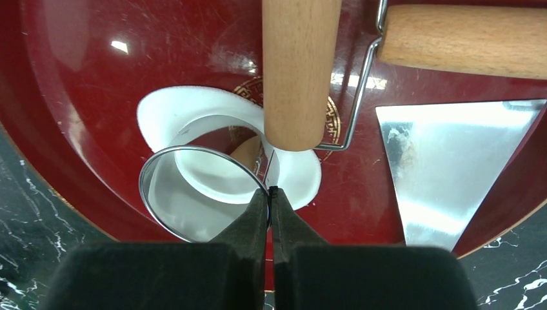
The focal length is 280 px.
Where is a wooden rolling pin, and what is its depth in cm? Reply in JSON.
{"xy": [298, 20], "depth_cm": 9.9}
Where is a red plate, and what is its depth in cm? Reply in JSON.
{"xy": [95, 51], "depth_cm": 14.4}
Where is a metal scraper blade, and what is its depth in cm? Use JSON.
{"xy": [451, 141], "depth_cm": 15.7}
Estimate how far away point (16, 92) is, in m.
0.16
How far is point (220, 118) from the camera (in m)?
0.15
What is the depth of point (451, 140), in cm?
15.7
